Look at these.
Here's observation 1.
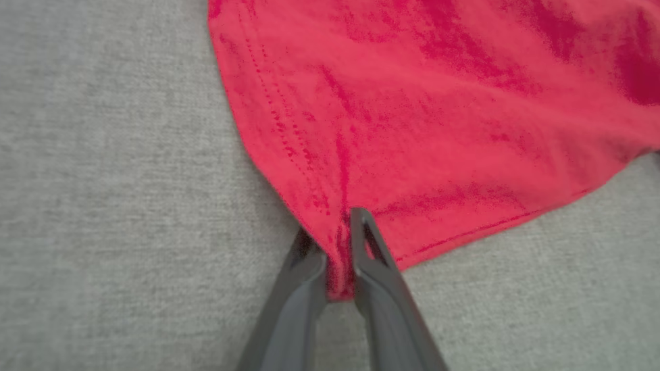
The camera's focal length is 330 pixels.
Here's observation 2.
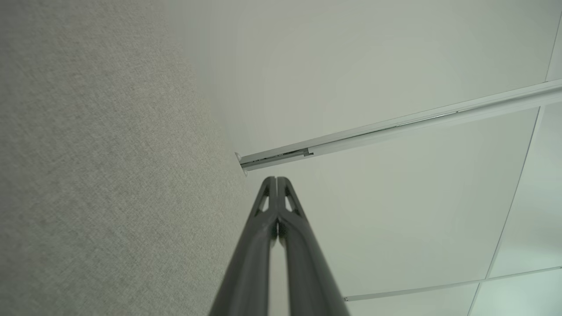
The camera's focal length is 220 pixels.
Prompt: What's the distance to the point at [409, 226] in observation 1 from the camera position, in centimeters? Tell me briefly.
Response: 10.6 centimeters from the camera.

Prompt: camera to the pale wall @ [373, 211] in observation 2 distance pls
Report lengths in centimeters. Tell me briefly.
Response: Somewhere near 87.7 centimeters.

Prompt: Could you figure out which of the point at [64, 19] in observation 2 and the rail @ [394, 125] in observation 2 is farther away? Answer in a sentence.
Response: The rail @ [394, 125] in observation 2 is farther.

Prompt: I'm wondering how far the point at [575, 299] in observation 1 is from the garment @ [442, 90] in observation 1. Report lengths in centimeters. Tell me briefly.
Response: 8.9 centimeters

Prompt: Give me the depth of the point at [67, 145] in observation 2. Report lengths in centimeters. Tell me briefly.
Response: 13.5 centimeters.

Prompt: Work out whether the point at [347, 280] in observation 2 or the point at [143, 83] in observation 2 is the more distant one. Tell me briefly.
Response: Farther: the point at [347, 280] in observation 2

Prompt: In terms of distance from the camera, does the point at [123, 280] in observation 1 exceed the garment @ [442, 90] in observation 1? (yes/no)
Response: No

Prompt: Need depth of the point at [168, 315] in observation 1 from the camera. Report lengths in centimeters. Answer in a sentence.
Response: That's 8.0 centimeters.

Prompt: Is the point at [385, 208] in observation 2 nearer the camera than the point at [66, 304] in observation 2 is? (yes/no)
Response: No

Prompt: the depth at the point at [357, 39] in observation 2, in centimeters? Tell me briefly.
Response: About 58.1 centimeters from the camera.

